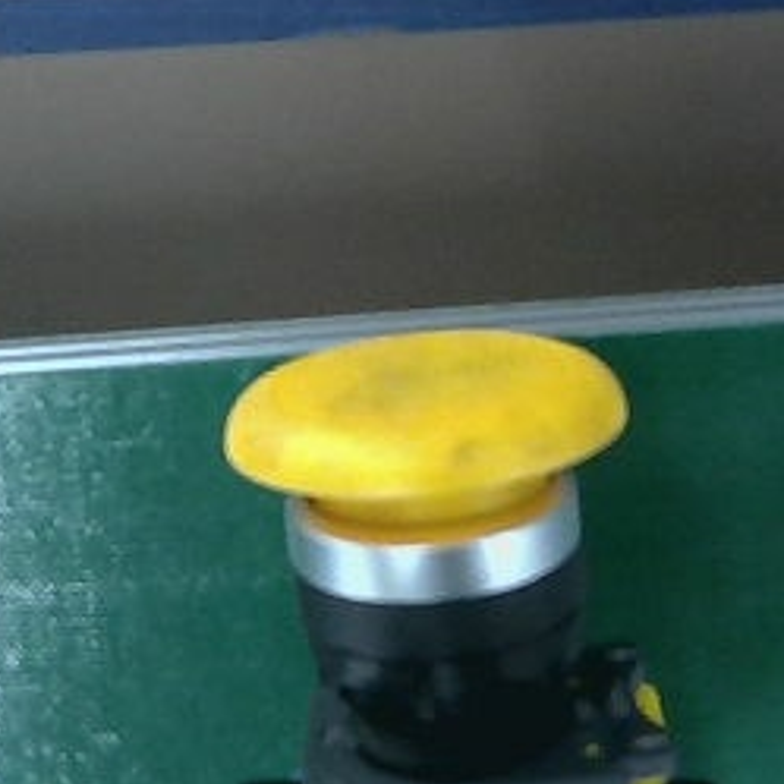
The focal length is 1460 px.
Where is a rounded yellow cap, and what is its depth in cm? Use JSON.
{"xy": [439, 432], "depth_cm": 14.1}
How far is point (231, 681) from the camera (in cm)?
17.6
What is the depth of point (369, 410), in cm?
14.5
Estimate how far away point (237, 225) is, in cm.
23.7
